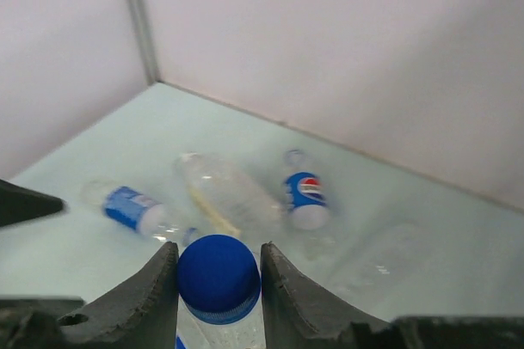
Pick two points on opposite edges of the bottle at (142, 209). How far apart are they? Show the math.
Real size: about 5.8 cm
Opposite edges: (133, 229), (149, 196)
Size in pixels = sqrt((149 - 133)^2 + (229 - 196)^2) = 37 px
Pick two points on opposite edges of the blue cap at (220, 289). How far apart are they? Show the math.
Real size: about 3.1 cm
Opposite edges: (207, 236), (229, 322)
Size in pixels = sqrt((229 - 207)^2 + (322 - 236)^2) = 89 px
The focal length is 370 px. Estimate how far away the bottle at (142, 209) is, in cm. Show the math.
Distance = focal length * real size / size in pixels = 370 * 5.8 / 37 = 58.0 cm
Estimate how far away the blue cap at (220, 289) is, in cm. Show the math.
Distance = focal length * real size / size in pixels = 370 * 3.1 / 89 = 12.9 cm
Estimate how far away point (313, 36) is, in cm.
62.9
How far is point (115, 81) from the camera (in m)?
0.888
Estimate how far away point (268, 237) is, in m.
0.553
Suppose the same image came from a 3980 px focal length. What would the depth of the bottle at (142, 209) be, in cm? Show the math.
Distance = focal length * real size / size in pixels = 3980 * 5.8 / 37 = 623.9 cm
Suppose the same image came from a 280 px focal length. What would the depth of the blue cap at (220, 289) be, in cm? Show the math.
Distance = focal length * real size / size in pixels = 280 * 3.1 / 89 = 9.8 cm
